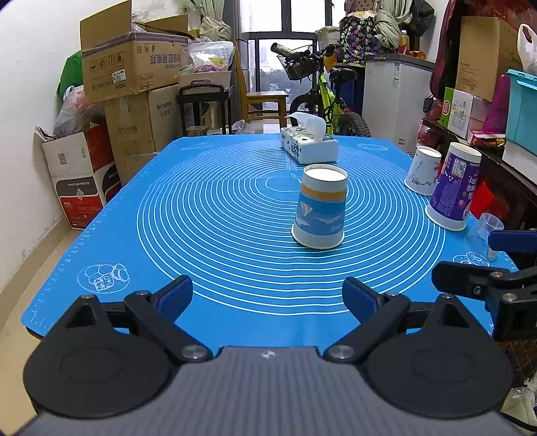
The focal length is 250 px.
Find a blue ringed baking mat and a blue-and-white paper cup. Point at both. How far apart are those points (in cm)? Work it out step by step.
Blue ringed baking mat: at (208, 215), depth ~ 35.1 cm
Blue-and-white paper cup: at (321, 208), depth ~ 26.5 cm
Difference across the image ~ 14.2 cm
Depth difference = 35.1 - 26.5 = 8.6 cm
Straight-line distance = sqrt(difference across the image**2 + depth difference**2) = sqrt(14.2**2 + 8.6**2) = 16.6 cm
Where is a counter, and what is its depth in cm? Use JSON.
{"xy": [101, 235], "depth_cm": 30.9}
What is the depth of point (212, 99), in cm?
82.3
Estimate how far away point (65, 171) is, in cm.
83.6
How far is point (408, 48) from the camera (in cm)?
107.8
